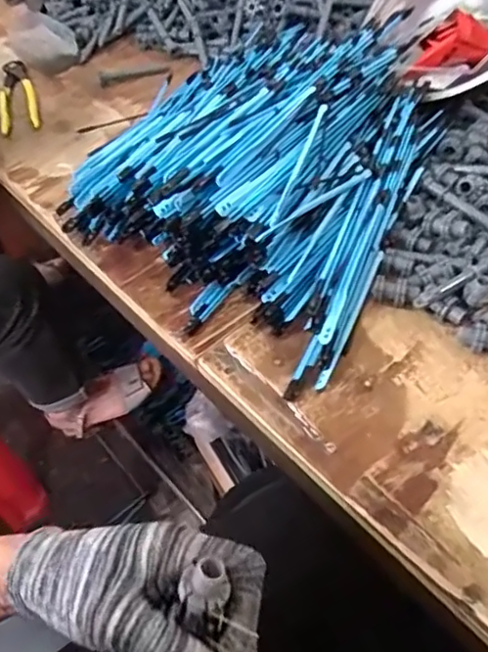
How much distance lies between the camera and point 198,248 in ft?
1.750

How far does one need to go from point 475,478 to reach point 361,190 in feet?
0.866

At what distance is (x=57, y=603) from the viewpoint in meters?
0.297

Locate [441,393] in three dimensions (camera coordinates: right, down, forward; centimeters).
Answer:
(15.3, 5.2, 48.5)

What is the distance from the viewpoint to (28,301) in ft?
2.686

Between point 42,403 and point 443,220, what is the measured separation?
2.486 feet

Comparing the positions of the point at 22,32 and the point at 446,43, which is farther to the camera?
the point at 22,32

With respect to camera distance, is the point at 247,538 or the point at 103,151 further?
the point at 103,151

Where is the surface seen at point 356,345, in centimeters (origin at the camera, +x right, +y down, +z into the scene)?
(9.3, 1.5, 51.4)

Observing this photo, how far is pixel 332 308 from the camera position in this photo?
0.506 metres

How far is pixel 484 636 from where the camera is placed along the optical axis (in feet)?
1.258

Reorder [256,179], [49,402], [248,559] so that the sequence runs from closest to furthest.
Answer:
[248,559] < [256,179] < [49,402]

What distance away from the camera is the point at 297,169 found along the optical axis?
20.72 inches

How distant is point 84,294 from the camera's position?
4.705ft

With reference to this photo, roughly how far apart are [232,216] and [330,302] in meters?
0.108

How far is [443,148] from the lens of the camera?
617 mm

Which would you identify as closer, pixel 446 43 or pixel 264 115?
pixel 264 115

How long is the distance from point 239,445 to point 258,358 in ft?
1.915

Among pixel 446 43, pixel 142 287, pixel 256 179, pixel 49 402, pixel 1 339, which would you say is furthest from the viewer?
pixel 49 402

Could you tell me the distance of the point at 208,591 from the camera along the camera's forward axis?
0.282m

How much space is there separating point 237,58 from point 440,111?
225 millimetres

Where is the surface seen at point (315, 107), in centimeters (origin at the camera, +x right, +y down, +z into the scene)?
(6.5, -20.2, 55.8)

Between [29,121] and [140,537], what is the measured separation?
0.627 metres
